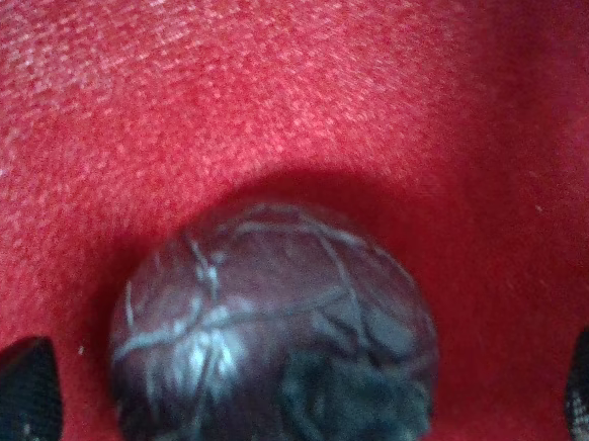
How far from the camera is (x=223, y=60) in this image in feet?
0.44

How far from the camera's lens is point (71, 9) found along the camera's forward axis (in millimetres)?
129

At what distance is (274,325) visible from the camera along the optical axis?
0.313 feet

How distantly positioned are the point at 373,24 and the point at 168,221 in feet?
0.21

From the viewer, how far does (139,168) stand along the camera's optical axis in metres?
0.14

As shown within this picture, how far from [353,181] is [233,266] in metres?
0.05

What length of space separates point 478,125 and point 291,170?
4.5cm

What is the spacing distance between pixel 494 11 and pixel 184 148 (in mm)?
76

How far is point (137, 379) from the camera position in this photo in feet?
0.33

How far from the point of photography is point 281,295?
97 millimetres

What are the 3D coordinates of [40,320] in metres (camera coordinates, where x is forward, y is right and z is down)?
(0.146, -0.059, 0.023)

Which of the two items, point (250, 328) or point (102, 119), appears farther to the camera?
point (102, 119)

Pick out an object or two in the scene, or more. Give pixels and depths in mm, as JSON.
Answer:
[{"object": "dark maroon ball", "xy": [272, 340], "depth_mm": 95}]

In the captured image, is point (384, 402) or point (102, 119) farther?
point (102, 119)

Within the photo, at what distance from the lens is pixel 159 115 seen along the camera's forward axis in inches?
5.37

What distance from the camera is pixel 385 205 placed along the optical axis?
0.482 feet

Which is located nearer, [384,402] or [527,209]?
[384,402]

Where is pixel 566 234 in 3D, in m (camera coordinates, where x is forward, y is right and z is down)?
(0.154, 0.067, 0.003)
